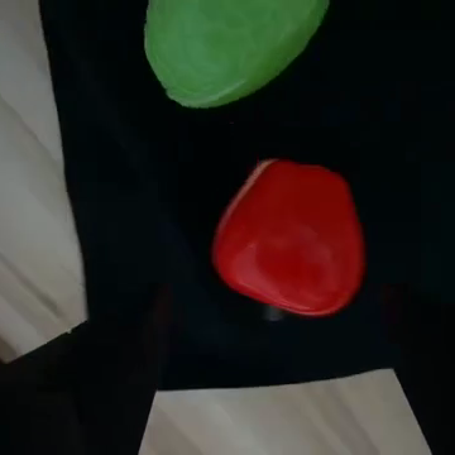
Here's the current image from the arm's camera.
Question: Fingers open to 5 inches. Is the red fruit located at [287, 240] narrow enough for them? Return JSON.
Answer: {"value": true}

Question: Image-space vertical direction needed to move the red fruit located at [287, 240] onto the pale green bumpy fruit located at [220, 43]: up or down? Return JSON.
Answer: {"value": "up"}

